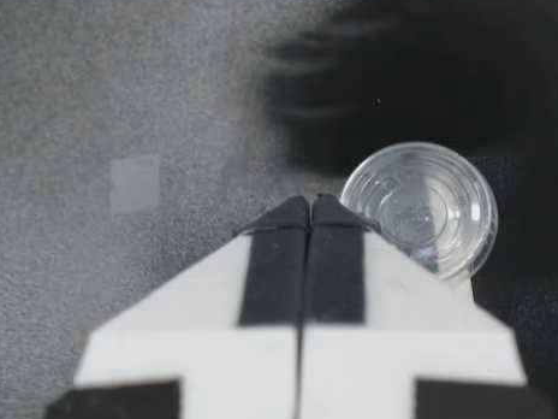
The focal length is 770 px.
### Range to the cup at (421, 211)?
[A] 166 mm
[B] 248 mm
B

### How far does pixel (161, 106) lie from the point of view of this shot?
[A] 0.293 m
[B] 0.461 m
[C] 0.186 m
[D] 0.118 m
A

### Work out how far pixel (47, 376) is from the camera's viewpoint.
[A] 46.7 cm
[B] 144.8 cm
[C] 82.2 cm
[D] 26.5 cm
D

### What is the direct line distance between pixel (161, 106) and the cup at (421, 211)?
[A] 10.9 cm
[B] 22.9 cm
A

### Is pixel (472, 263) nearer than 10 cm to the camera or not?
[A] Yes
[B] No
B

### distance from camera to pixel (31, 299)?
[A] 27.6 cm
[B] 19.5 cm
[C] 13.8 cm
A

